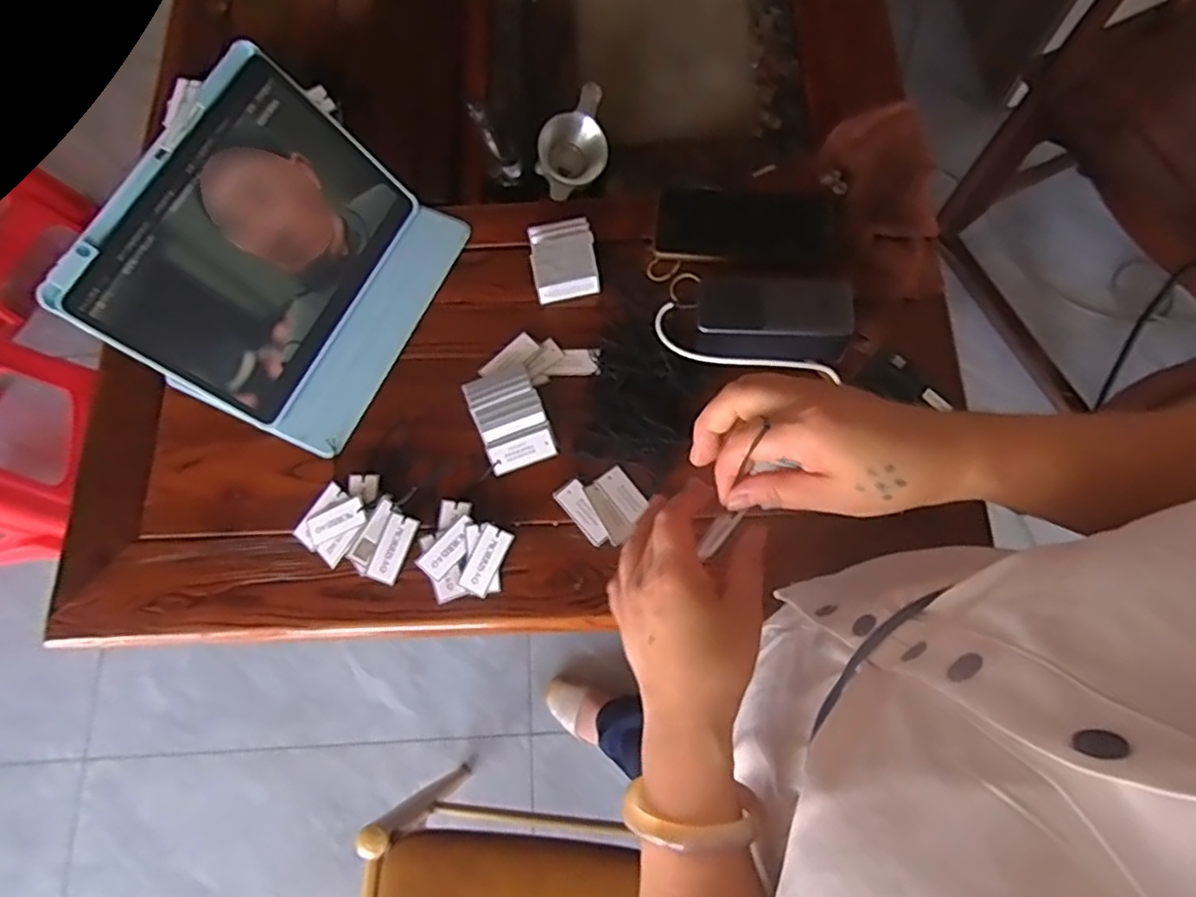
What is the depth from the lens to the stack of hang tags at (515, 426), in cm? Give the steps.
Edges: (493, 372), (530, 465)
Real size across the view ≈ 9.0 cm
Size in the image = √((530 - 493)² + (465 - 372)²) = 100 px
Focal length ≈ 680 px
Depth = focal length · real size / size in the image = 680 · 9.0 / 100 = 61.2 cm
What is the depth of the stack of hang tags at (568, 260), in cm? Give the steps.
Edges: (555, 221), (571, 299)
Real size across the view ≈ 7.6 cm
Size in the image = √((571 - 555)² + (299 - 221)²) = 80 px
Depth = focal length · real size / size in the image = 680 · 7.6 / 80 = 64.6 cm
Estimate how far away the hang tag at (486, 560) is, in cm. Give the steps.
Edges: (500, 528), (474, 595)
Real size across the view ≈ 6.1 cm
Size in the image = √((500 - 474)² + (595 - 528)²) = 72 px
Depth = focal length · real size / size in the image = 680 · 6.1 / 72 = 57.6 cm
